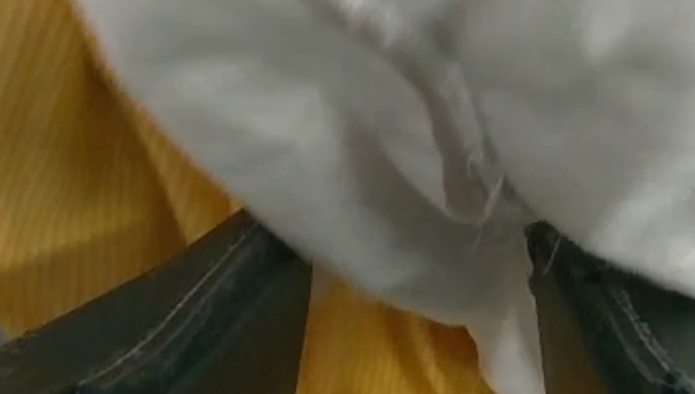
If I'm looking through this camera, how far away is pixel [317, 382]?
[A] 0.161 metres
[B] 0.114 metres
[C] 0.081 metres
A
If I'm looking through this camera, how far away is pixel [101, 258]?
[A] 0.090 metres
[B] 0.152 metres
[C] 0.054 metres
B
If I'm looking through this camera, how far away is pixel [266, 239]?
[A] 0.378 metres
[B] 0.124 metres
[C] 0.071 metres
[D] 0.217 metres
B
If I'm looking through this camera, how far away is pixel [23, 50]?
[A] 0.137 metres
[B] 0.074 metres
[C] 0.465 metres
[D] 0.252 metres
A
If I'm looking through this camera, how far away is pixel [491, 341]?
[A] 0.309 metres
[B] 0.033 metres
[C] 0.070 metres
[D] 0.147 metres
D
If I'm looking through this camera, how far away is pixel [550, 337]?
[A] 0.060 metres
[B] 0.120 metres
B
